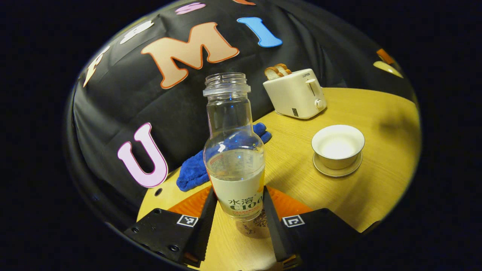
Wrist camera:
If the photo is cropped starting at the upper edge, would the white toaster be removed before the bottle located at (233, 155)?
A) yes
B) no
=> A
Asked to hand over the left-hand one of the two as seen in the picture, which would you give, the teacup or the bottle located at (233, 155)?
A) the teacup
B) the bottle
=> B
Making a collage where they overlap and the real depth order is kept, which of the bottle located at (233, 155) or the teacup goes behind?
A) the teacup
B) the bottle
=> A
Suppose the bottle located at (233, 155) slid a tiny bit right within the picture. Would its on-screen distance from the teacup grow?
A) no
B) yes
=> A
